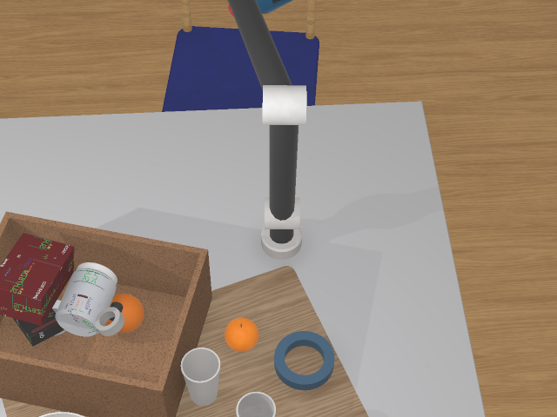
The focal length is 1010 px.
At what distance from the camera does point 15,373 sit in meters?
1.78

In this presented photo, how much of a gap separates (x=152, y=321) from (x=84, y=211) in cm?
31.7

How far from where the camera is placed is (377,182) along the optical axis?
86.70 inches

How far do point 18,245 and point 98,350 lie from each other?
0.853 feet

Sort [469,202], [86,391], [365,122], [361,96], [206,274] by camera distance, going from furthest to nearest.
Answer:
1. [361,96]
2. [469,202]
3. [365,122]
4. [206,274]
5. [86,391]

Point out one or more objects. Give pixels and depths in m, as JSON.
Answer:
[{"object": "jar", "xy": [86, 298], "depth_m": 1.851}]

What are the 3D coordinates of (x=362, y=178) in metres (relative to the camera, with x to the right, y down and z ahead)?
(0.184, -0.066, 2.209)

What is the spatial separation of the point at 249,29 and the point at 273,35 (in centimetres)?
137.9

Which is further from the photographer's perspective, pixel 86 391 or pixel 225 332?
pixel 225 332

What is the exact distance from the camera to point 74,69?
365.8cm

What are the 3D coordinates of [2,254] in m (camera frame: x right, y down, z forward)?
(-0.526, 0.089, 1.924)

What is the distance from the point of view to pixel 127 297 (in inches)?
76.00

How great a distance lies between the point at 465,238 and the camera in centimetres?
321.9

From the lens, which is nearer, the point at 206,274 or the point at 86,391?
the point at 86,391

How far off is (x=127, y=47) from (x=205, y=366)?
2.11 m

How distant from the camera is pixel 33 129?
2.29 metres

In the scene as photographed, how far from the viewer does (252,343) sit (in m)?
1.92

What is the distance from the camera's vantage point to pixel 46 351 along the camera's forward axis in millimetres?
1943
